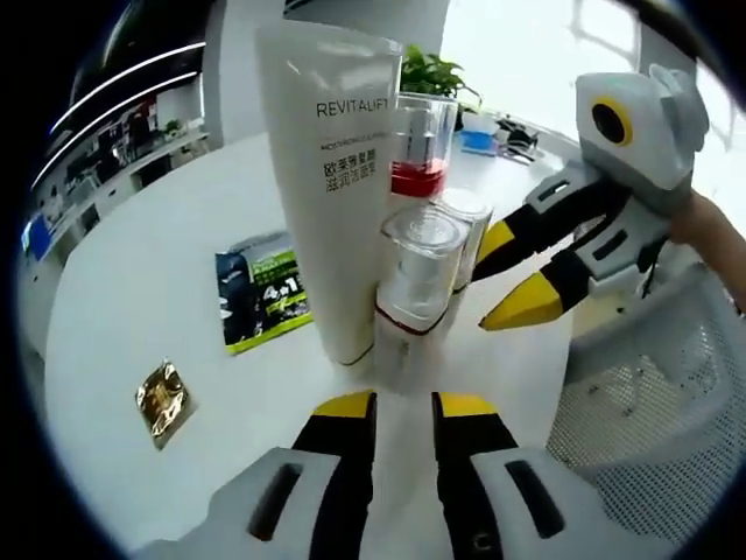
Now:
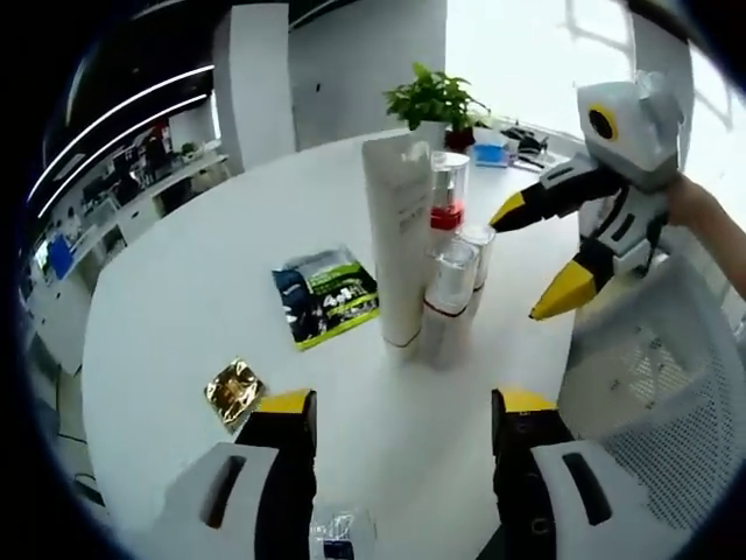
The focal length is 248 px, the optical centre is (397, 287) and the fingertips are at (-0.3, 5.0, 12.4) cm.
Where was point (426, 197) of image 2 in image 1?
[382, 138]
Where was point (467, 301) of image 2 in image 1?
[444, 309]
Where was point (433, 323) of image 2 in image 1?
[389, 335]
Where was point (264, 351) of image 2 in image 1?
[192, 354]
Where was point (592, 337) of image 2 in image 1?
[595, 353]
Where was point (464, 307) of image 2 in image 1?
[438, 318]
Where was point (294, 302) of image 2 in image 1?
[231, 293]
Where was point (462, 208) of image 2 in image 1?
[443, 169]
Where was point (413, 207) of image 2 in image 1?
[353, 144]
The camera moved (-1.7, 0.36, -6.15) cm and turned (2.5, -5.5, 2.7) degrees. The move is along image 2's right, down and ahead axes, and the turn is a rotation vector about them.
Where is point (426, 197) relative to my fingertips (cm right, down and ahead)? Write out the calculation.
Match in image 1: (382, 138)
Lens distortion: too large to triangulate
Estimated depth ~ 13.9 cm
Right of the camera ~ 1.7 cm
Down from the camera ~ -5.3 cm
From the fingertips = (right, down, depth) - fingertips = (1.7, -5.3, 13.9) - (-0.3, 5.0, 12.4) = (2.0, -10.3, 1.5) cm
Would closing now pinch that exact spot? no
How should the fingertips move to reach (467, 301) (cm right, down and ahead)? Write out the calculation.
Match in image 1: (444, 309)
Lens distortion: small
Without the rotation = (444, 309) rotated by (-2.5, 5.5, -2.7) degrees = (471, 318)
Parallax in y = 318 - 301 = 17 px
Pixels from centre = 318 - 287 = 31 px
Depth = (focal length * move down - pixels from centre * move ahead) / parallax = (248 * 0.36 - 31 * (-6.15)) / 17 = (89.28 - (-190.65)) / 17 = 279.93 / 17 = 16.5 cm
Right of the camera ~ 4.8 cm
Down from the camera ~ 1.0 cm
From the fingertips = (right, down, depth) - fingertips = (4.8, 1.0, 16.5) - (-0.3, 5.0, 12.4) = (5.1, -4.0, 4.1) cm
Would closing now pinch that exact spot? no
